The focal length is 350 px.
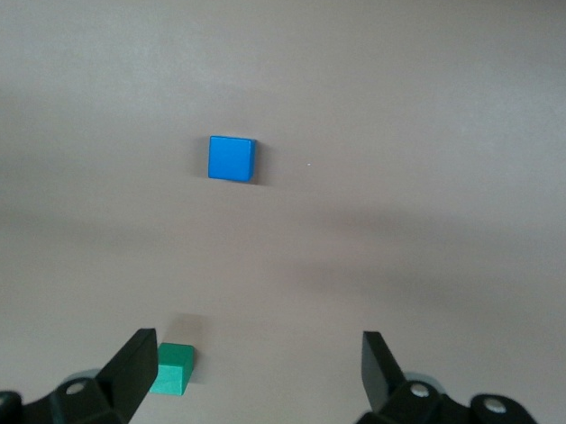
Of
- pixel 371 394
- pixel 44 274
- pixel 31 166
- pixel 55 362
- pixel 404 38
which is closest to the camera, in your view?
pixel 371 394

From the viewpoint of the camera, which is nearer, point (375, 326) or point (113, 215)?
point (113, 215)

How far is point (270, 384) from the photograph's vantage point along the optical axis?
53.8 cm

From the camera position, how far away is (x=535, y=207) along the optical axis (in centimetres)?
46.6

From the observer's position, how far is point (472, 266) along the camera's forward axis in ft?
1.598

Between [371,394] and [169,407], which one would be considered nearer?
[371,394]

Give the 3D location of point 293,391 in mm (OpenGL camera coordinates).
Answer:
(16, -279, -540)

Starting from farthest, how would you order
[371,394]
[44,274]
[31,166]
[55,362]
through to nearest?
[55,362] > [44,274] > [31,166] > [371,394]

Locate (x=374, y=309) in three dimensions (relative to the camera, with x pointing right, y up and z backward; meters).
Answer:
(0.133, -0.142, -0.505)

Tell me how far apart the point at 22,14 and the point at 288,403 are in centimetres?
64.4

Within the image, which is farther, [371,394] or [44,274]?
[44,274]

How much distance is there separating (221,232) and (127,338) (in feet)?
0.734

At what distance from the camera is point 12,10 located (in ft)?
1.390

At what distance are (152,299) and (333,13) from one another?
0.453m

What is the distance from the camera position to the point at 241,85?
438 mm

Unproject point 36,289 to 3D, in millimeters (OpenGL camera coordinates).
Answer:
(-360, -113, -508)

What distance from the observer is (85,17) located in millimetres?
424

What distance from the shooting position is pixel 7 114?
45.2cm

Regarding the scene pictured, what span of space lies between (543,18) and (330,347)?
511mm

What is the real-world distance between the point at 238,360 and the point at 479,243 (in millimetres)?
389

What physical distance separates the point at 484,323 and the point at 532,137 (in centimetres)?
27.0

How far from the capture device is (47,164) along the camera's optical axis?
465 millimetres

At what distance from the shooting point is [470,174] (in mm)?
458
